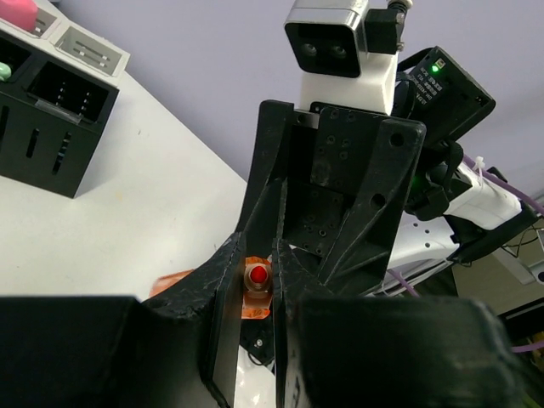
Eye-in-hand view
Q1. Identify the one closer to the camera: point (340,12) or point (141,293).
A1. Point (340,12), I think.

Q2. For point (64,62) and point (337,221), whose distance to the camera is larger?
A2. Point (64,62) is farther.

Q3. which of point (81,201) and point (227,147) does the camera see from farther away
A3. point (227,147)

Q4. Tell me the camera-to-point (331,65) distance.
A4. The depth is 19.6 cm.

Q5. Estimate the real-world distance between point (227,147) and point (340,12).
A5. approx 62.5 cm

